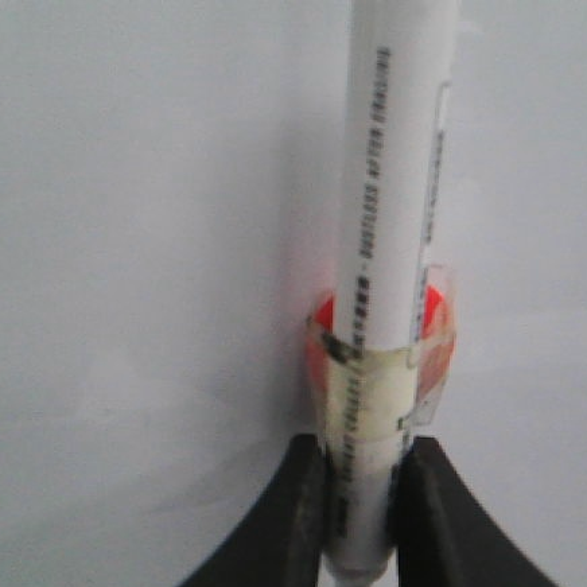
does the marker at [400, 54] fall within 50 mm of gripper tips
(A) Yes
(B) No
B
